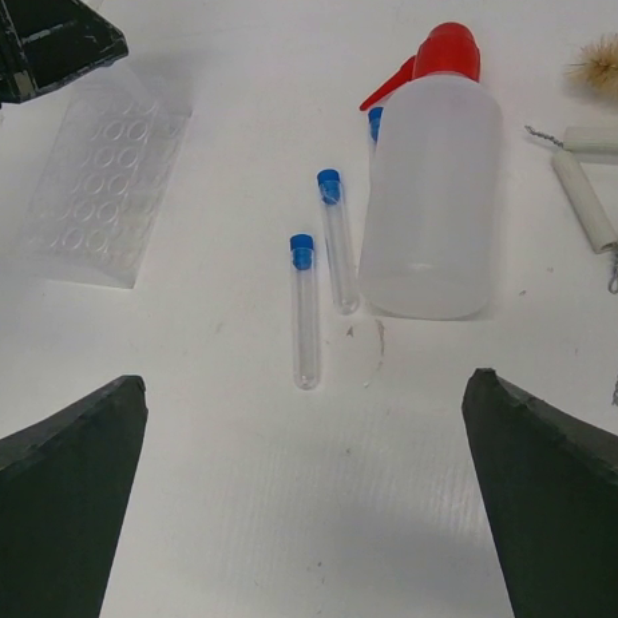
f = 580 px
Query: Is the white squeeze bottle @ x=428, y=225 inside 5 centimeters of the manipulator's finger tips? Format: JSON
Result: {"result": false}
